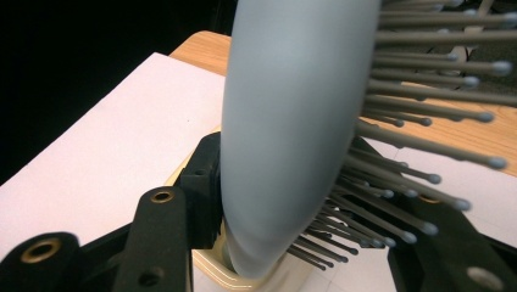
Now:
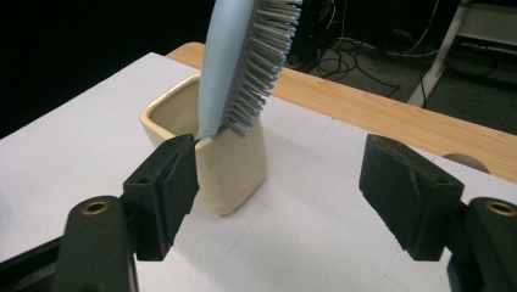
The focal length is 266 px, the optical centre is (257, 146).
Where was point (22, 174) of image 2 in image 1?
[29, 235]
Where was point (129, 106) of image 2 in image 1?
[138, 132]
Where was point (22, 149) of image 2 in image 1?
[25, 198]
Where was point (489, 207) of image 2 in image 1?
on the gripper
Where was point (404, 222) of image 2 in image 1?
on the gripper
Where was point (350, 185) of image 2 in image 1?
hidden
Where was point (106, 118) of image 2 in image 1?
[113, 151]
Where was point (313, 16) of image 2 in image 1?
out of view
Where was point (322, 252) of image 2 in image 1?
out of view
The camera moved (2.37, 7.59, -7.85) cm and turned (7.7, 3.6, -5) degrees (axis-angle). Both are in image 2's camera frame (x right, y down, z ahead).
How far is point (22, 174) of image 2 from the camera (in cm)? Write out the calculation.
In image 1: (29, 235)
Lens distortion: small
Without the rotation = (29, 235) rotated by (-7.7, -3.6, 5) degrees = (-25, 260)
Disparity in y = 260 - 174 = 86 px
Pixels from centre = 260 - 146 = 114 px
Depth = (focal length * move down - pixels from centre * move ahead) / disparity = (266 * 7.59 - 114 * (-7.85)) / 86 = (2018.94 - (-894.9)) / 86 = 2913.84 / 86 = 33.9 cm
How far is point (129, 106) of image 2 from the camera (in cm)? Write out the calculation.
In image 1: (138, 132)
Lens distortion: small
Without the rotation = (138, 132) rotated by (-7.7, -3.6, 5) degrees = (118, 156)
Disparity in y = 156 - 106 = 50 px
Pixels from centre = 156 - 146 = 10 px
Depth = (focal length * move down - pixels from centre * move ahead) / disparity = (266 * 7.59 - 10 * (-7.85)) / 50 = (2018.94 - (-78.5)) / 50 = 2097.44 / 50 = 41.9 cm
